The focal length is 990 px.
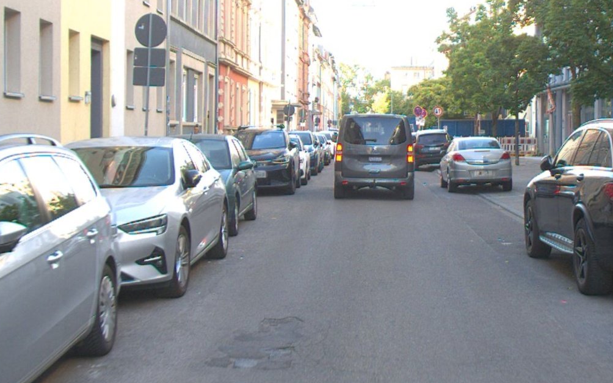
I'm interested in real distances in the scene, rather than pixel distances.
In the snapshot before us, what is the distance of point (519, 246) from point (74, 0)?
11639 mm

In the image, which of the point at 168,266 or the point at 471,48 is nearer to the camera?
the point at 168,266

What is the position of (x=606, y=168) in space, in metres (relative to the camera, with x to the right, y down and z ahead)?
(2.91, -0.20, 9.37)

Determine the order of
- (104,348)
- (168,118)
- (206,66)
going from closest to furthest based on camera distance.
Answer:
(104,348)
(168,118)
(206,66)

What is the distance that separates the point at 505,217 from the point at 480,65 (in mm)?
31601

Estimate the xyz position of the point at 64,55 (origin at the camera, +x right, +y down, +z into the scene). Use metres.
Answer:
(-4.87, -2.62, 20.26)

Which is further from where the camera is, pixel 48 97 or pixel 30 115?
pixel 48 97

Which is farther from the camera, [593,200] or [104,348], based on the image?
[593,200]

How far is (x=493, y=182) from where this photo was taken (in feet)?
86.8

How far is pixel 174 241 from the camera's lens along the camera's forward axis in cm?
902

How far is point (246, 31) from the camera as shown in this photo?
5155 cm

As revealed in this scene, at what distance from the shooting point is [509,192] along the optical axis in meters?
25.4

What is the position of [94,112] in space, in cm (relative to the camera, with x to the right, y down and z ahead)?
(-497, -178, 2362)

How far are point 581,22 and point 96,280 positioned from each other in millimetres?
23894

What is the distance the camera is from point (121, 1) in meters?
24.7

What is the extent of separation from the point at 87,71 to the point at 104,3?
6.77 feet

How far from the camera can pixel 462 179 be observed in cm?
2543

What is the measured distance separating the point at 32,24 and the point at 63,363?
41.7 ft

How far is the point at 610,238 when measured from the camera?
8.91 metres

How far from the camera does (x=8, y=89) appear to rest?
17.9 meters

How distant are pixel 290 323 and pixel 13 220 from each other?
2.91 meters

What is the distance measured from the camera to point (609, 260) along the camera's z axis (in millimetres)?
8953

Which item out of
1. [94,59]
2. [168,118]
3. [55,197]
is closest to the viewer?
[55,197]
